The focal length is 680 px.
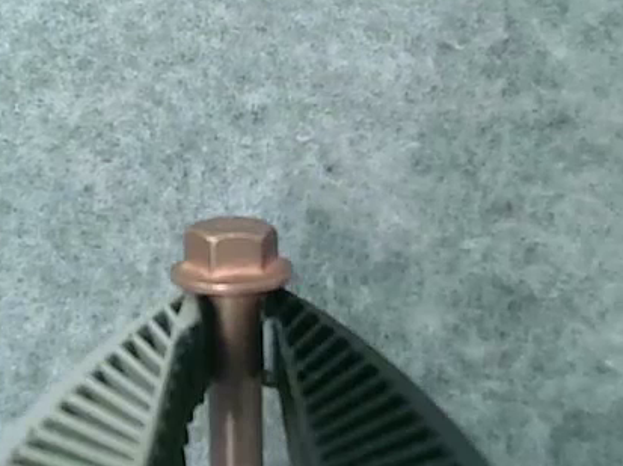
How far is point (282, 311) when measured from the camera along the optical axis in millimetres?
119

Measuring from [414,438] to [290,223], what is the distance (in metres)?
0.076

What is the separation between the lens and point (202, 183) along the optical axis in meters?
0.162

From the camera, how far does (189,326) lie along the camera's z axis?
114 mm

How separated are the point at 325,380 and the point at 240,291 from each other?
0.074 feet

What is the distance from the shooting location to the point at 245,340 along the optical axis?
4.72 inches

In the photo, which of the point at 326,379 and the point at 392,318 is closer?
the point at 326,379

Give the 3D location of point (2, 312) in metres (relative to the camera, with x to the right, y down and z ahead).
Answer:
(-0.072, 0.019, 0.157)

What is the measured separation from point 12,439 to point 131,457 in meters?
0.016

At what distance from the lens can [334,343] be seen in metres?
0.110

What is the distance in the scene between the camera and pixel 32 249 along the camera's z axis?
0.523 ft

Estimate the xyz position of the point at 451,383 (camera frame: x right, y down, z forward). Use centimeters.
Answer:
(3.1, 3.4, 15.4)

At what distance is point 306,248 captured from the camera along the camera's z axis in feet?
0.514

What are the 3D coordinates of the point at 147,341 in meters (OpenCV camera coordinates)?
(-0.027, 0.018, 0.112)

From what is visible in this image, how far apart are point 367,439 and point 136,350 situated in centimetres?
4.0

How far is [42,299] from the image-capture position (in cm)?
15.7

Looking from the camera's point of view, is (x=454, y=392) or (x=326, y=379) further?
(x=454, y=392)

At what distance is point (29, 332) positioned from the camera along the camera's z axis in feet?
0.511
